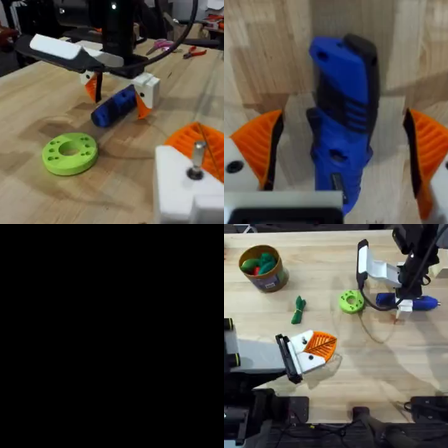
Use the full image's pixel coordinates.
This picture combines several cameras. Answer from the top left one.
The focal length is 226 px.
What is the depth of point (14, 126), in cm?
45.3
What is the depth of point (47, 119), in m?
0.477
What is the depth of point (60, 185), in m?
0.341
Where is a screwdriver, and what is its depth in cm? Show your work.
Location: (111, 109)
Endpoints: (109, 98), (122, 116)
Apparent size = √((122 - 109)² + (116 - 98)²) = 22 px
Physical size ≈ 4.6 cm
Distance = focal length × physical size / apparent size = 226 × 4.6 / 22 = 47.3 cm
